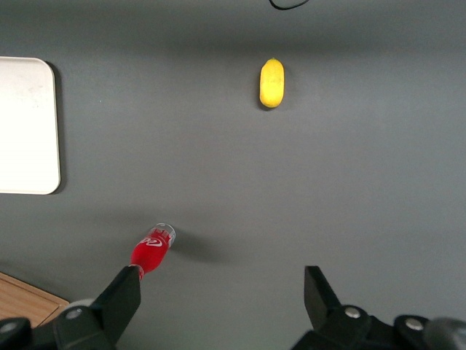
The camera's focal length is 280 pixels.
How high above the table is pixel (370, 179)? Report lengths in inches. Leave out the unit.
0.0
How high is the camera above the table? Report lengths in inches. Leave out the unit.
22.7
